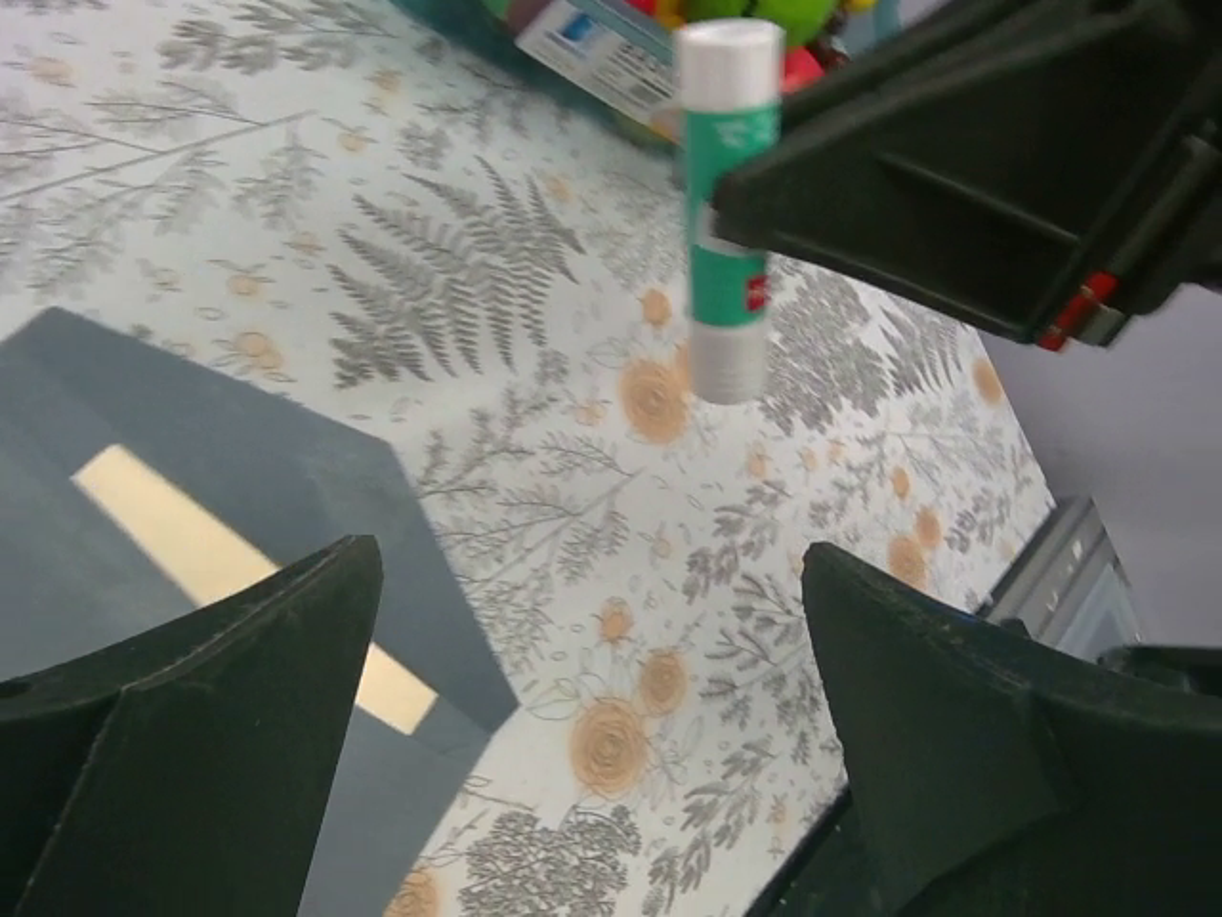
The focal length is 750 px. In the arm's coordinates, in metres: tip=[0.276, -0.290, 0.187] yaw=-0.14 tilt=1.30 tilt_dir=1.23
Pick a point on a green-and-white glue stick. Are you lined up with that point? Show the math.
Green-and-white glue stick: pixel (728, 58)
Where the gripper would land if it went straight down: (330, 638)
Gap right in the image ≈ -0.004 m
Gap up in the image ≈ 0.084 m
Image right, in the arm's axes = (cos(yaw), sin(yaw)) = (cos(-0.14), sin(-0.14)) = (0.990, -0.140)
Image up, in the arm's axes = (-sin(yaw), cos(yaw)) = (0.140, 0.990)
Move = gap right · image right + gap up · image up = -0.004 · (0.990, -0.140) + 0.084 · (0.140, 0.990) = (0.008, 0.084) m
Target = tip + move = (0.276, -0.290) + (0.008, 0.084) = (0.284, -0.206) m
Distance to move = √(0.008² + 0.084²) = 0.084 m
Lined up (within 0.02 m)? 0.084 ≥ 0.02, so no
